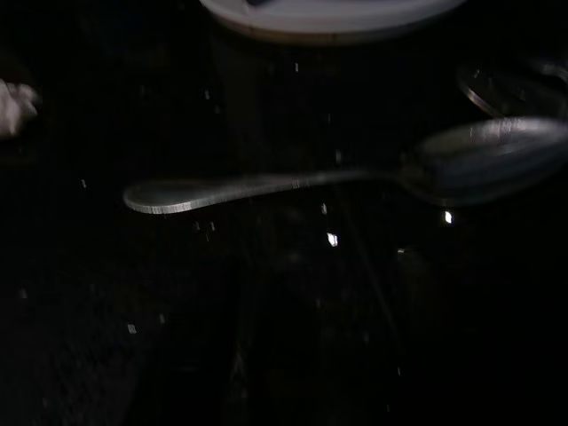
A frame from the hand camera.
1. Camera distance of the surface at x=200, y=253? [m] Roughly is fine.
I'd estimate 0.12 m.
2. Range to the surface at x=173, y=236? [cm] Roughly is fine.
Close to 13 cm.
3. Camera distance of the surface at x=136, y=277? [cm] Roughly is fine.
Roughly 12 cm.
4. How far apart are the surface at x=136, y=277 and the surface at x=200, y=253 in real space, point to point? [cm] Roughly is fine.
The distance is about 2 cm.
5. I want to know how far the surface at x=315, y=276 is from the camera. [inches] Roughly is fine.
Its depth is about 5 in.
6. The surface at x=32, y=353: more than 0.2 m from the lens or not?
no
